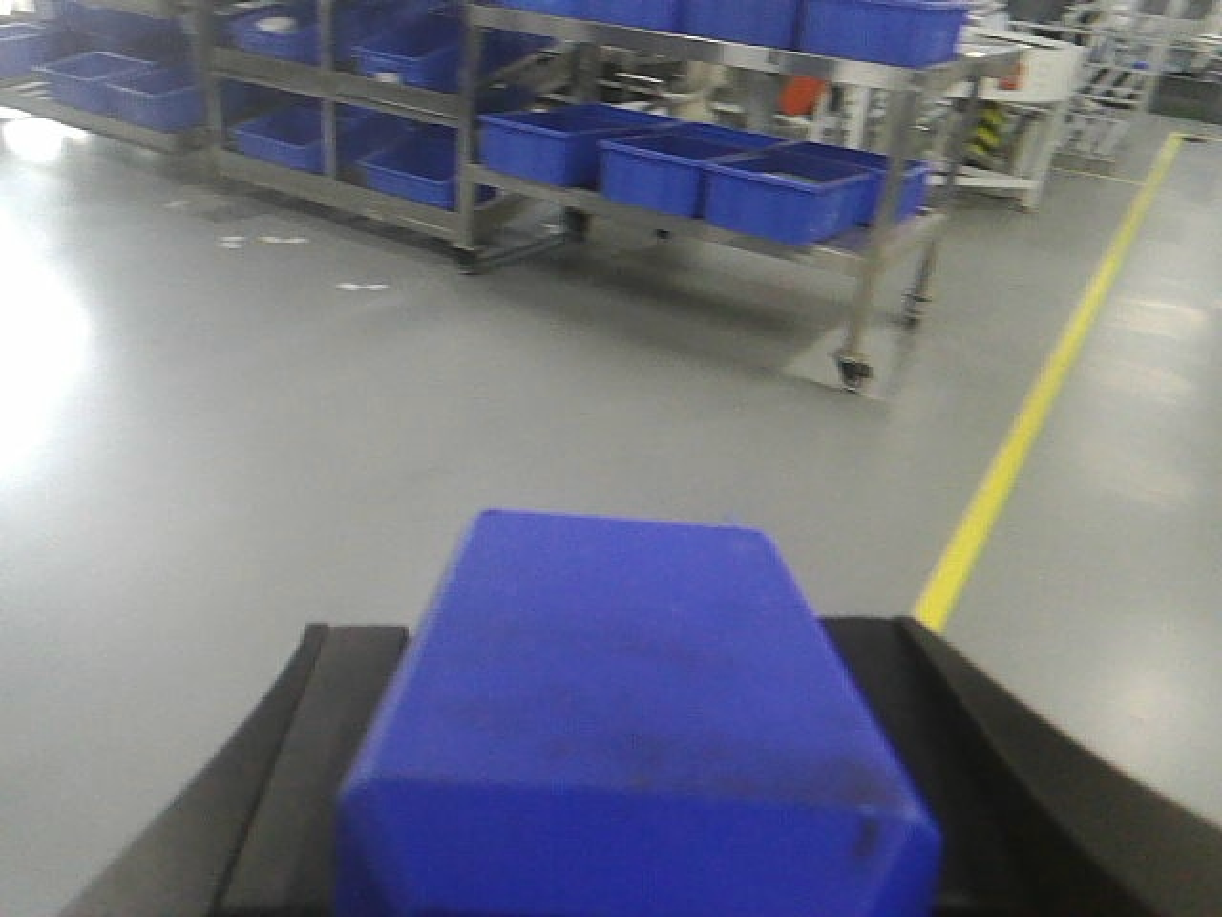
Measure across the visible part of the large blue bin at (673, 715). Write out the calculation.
Real size ≈ 4.2 cm
Endpoints: (377, 715), (869, 715)
Apparent size = 869 - 377 = 492 px
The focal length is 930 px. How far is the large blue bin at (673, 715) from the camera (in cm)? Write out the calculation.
Distance from the camera = focal length * real size / apparent size = 930 * 4.2 / 492 = 7.9 cm
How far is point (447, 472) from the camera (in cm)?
209.8
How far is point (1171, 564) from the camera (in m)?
1.983
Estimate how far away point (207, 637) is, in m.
1.574
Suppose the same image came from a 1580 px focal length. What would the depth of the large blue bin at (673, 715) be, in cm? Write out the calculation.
Distance from the camera = focal length * real size / apparent size = 1580 * 4.2 / 492 = 13.5 cm
